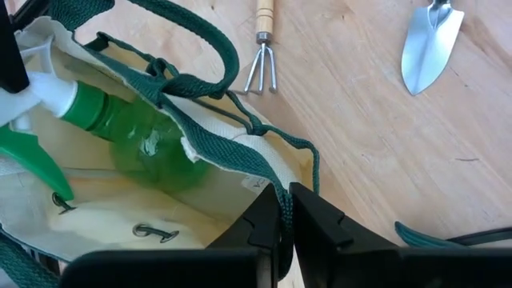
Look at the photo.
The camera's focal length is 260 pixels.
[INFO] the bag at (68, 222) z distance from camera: 155 mm
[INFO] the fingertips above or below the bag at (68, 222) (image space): above
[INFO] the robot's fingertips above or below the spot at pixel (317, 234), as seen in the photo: above
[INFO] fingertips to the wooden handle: 3 mm to the left; 85 mm up; 181 mm forward
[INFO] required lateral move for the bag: left
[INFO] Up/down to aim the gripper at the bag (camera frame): down
